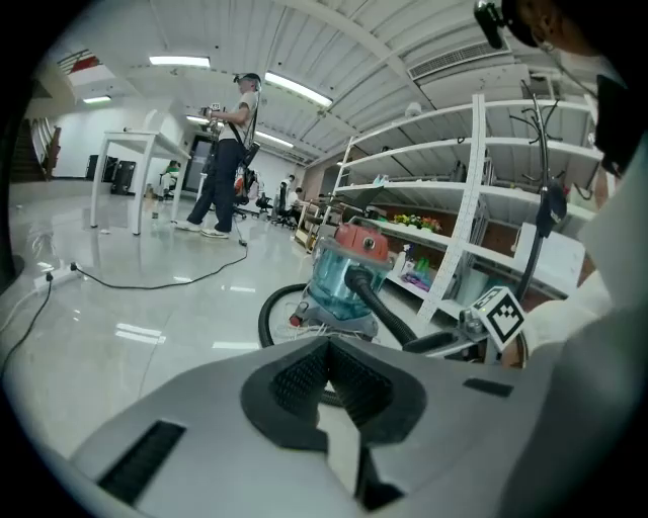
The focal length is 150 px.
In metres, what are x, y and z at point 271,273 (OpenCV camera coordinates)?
(-0.375, 0.095, 1.000)

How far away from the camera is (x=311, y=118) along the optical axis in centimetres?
307.4

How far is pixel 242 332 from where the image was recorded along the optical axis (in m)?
0.454

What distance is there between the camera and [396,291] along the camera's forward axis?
1466 mm

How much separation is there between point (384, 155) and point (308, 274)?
1.648m

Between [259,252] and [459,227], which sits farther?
[259,252]

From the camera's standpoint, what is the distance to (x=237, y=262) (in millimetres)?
980

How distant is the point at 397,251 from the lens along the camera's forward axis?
1945 millimetres

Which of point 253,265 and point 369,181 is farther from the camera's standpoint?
point 369,181

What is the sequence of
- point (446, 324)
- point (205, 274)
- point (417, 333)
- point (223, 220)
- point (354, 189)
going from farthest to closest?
point (354, 189) > point (223, 220) > point (446, 324) > point (417, 333) > point (205, 274)

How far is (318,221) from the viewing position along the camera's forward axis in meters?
1.378

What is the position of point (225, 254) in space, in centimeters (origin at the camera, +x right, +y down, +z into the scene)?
(-77.1, -4.0, 103.5)

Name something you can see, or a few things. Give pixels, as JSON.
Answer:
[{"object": "person", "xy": [228, 152]}]

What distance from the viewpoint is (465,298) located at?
0.948 m

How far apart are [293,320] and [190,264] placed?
0.698m

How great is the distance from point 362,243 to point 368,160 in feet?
6.240

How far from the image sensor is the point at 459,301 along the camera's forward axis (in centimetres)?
100.3

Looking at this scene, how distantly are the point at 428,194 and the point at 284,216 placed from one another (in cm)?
345.6
